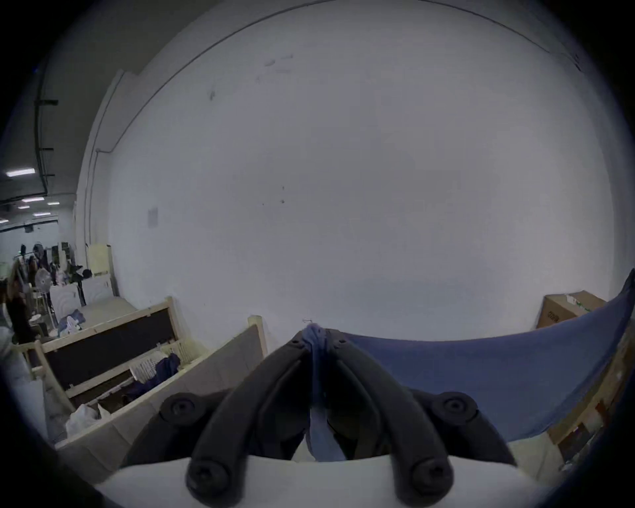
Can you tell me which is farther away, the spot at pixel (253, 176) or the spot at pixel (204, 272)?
The spot at pixel (204, 272) lies farther out.
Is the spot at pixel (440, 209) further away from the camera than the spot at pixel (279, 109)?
Nope
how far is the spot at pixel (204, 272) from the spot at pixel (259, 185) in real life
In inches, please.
About 24.8 in apart.
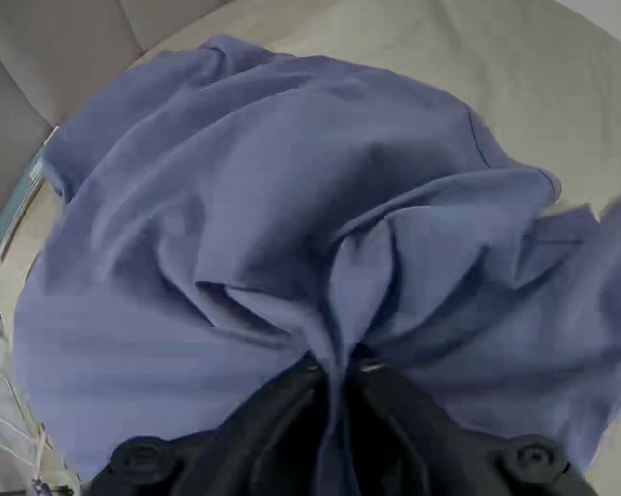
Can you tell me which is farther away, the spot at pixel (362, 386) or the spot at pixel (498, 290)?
The spot at pixel (498, 290) lies farther out.
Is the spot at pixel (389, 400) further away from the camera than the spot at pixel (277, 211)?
Nope
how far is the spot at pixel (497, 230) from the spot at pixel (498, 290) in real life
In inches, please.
About 1.4 in apart.
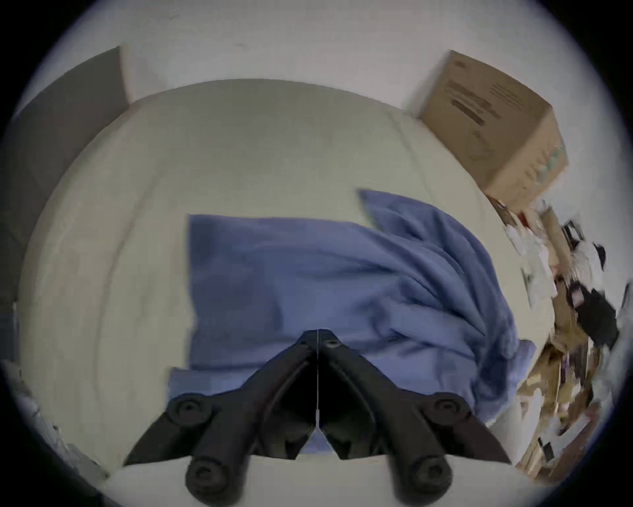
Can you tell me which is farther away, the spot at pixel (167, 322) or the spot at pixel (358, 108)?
The spot at pixel (358, 108) lies farther out.
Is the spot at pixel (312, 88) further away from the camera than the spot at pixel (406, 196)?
Yep
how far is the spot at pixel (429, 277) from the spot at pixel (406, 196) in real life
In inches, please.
About 6.5 in apart.
